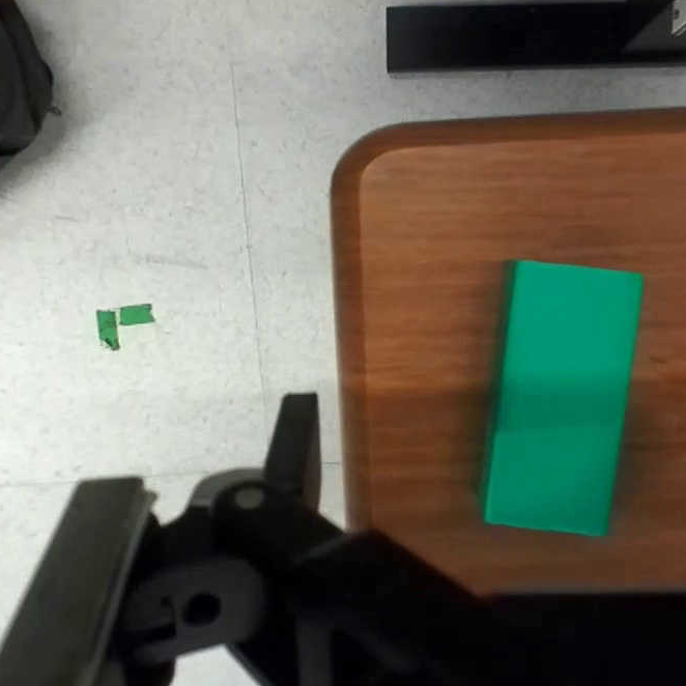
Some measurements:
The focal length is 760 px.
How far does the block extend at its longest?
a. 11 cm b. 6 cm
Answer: b
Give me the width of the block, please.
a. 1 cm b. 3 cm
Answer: b
